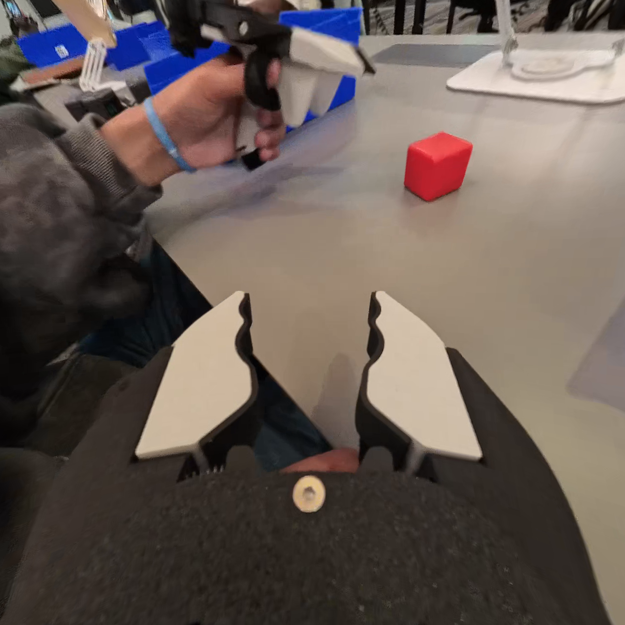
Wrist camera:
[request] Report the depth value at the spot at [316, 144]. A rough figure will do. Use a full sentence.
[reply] Along the camera's viewing axis, the spot at [316, 144] is 0.38 m out.
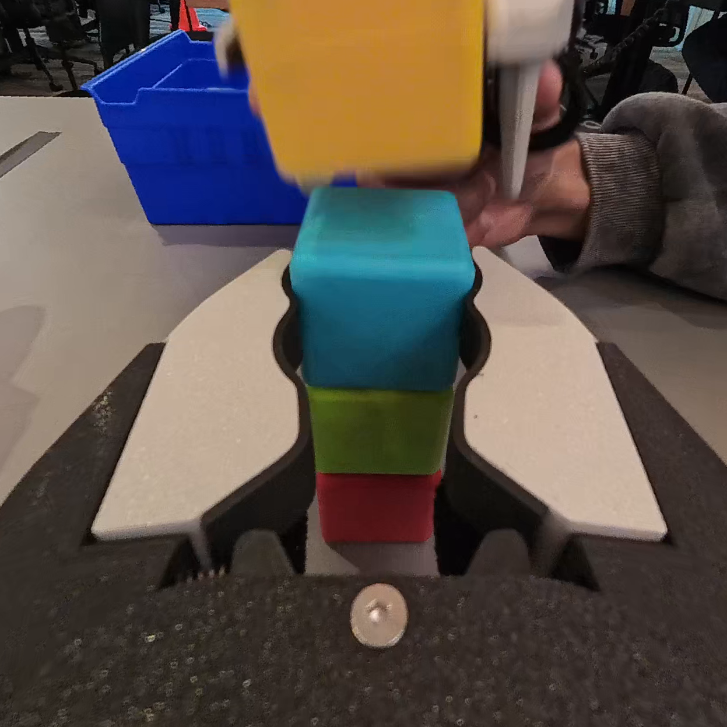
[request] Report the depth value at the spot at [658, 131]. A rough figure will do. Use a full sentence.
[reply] Along the camera's viewing axis, the spot at [658, 131] is 0.25 m out.
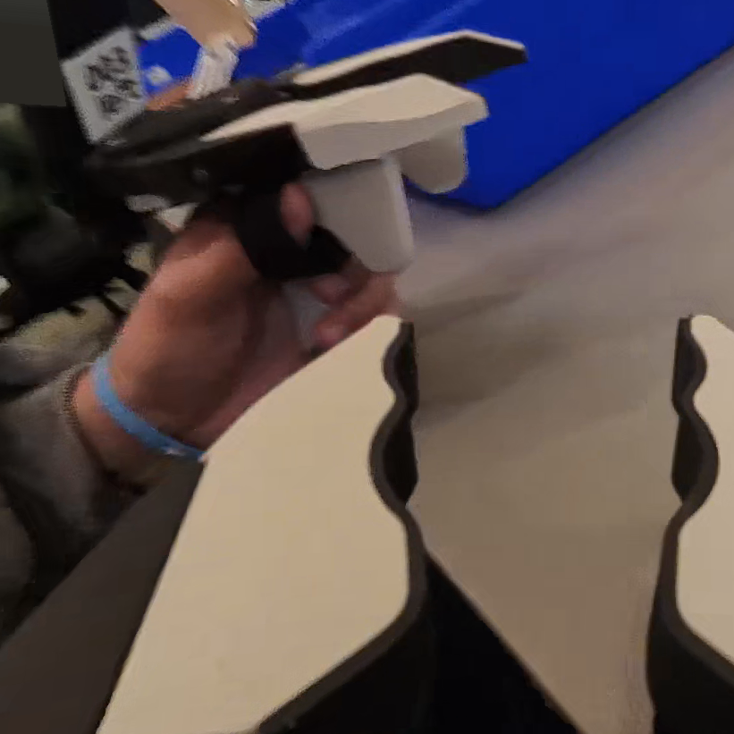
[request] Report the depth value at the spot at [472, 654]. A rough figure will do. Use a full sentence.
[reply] Along the camera's viewing axis, the spot at [472, 654] is 0.20 m out.
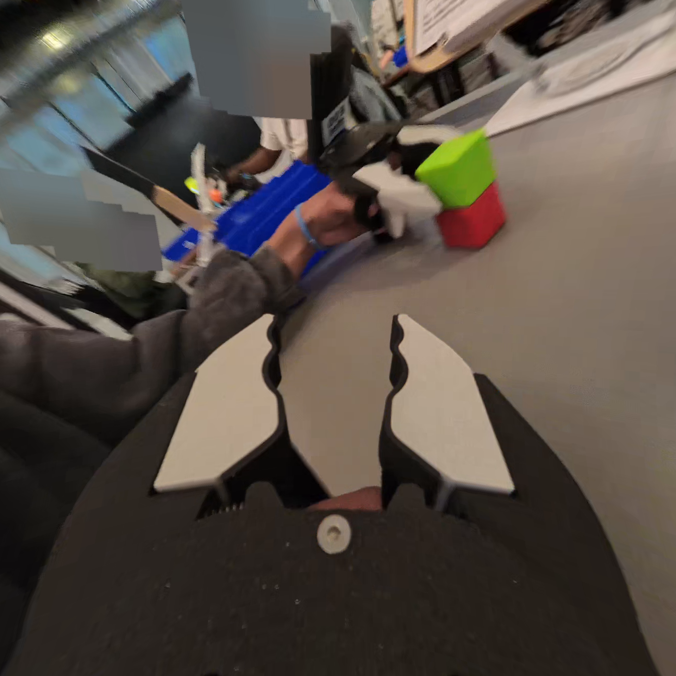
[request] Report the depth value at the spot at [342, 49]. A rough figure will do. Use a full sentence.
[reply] Along the camera's viewing axis, the spot at [342, 49] is 0.23 m out.
